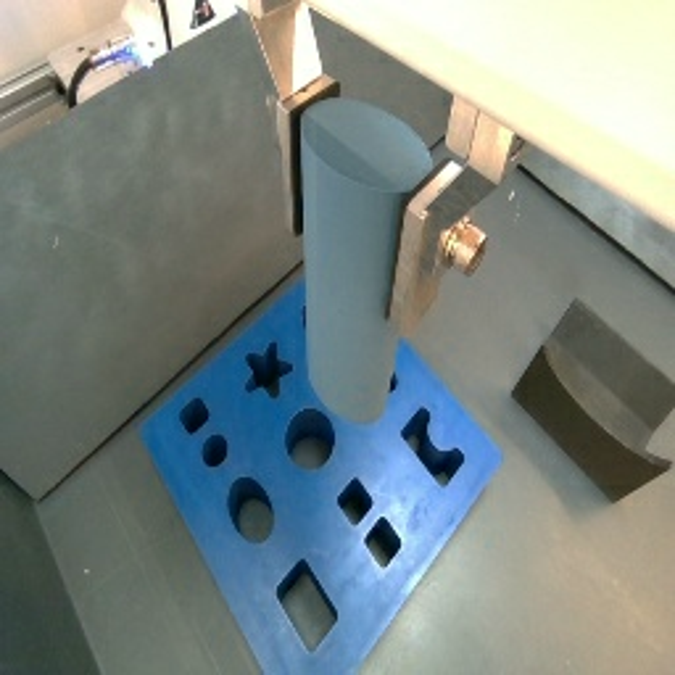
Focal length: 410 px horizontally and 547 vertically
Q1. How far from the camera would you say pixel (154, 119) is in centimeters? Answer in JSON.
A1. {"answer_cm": 39.8}

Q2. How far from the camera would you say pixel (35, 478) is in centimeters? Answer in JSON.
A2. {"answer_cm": 37.7}

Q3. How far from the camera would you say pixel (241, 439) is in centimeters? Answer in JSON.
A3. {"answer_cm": 36.1}

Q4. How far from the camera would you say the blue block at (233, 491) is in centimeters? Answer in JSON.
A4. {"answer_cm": 35.1}

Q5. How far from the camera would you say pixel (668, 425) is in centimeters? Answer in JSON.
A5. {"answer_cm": 38.5}

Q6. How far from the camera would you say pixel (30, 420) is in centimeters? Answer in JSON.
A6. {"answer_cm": 37.1}

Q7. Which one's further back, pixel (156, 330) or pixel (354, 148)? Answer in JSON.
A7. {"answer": "pixel (156, 330)"}

